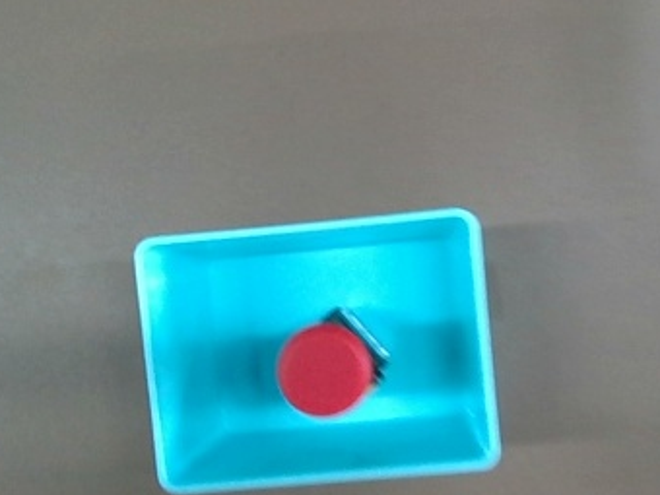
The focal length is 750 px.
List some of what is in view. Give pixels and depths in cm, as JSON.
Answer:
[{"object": "cyan bin", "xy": [175, 395], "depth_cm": 34.0}]

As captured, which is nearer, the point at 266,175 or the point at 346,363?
the point at 346,363

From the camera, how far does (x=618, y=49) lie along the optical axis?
1.204ft

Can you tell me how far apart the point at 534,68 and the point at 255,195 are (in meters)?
0.15

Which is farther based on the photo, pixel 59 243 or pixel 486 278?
pixel 59 243

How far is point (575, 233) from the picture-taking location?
14.52 inches

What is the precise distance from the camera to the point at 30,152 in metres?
0.41

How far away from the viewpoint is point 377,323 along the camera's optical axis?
0.38 m

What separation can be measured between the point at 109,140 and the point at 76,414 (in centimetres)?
14.3

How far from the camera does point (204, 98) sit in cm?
39.6

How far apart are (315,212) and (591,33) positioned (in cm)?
16.5

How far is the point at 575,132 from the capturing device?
1.212 ft

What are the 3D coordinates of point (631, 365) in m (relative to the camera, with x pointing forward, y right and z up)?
(0.364, 0.153, -0.060)

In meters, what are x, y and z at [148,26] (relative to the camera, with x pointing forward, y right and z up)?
(0.400, -0.091, 0.112)

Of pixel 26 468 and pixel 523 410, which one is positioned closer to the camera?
pixel 523 410

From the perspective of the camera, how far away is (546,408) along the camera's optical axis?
37.0 cm

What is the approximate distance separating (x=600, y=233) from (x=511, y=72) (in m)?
0.09

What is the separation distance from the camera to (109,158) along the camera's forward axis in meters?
0.40
